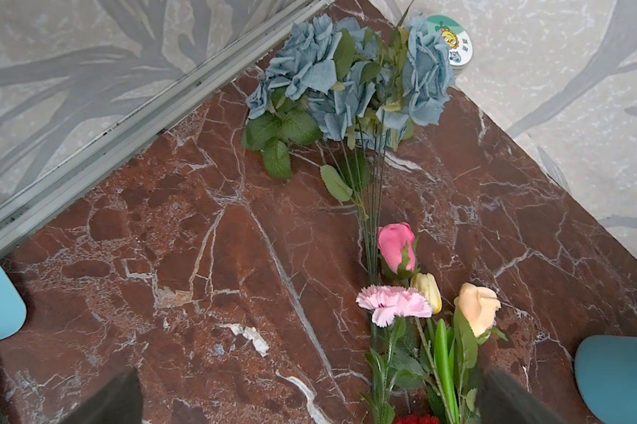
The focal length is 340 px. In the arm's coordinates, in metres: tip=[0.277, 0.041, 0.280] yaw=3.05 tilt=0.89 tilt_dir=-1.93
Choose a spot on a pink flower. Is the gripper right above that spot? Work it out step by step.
Pink flower: at (391, 303)
Spot straight below the gripper: (223, 354)
Error right in the image ≈ 0.148 m
Error up in the image ≈ 0.043 m
Image right, in the arm's axes = (cos(yaw), sin(yaw)) = (cos(3.05), sin(3.05)) = (-0.996, 0.091)
Image up, in the arm's axes = (-sin(yaw), cos(yaw)) = (-0.091, -0.996)
Move = error right × image right + error up × image up = 0.148 × (-0.996, 0.091) + 0.043 × (-0.091, -0.996) = (-0.151, -0.029) m
Target = tip + move = (0.277, 0.041) + (-0.151, -0.029) = (0.126, 0.012) m
Distance to move = √((-0.151)² + (-0.029)²) = 0.154 m
Lined up (within 0.02 m)? 0.154 ≥ 0.02, so no
